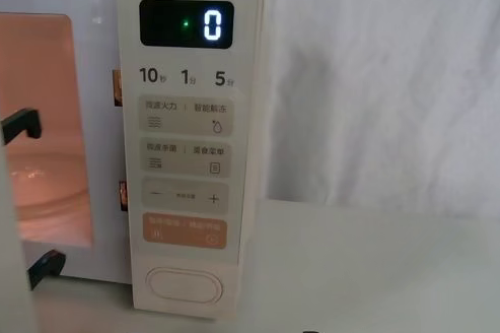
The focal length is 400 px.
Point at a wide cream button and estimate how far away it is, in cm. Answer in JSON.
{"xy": [182, 284], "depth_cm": 29.6}
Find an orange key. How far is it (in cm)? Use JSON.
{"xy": [186, 230], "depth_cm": 27.6}
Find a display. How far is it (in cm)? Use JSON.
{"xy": [187, 23], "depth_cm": 21.9}
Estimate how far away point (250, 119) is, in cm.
23.7
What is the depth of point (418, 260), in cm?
41.7
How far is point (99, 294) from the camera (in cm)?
34.6
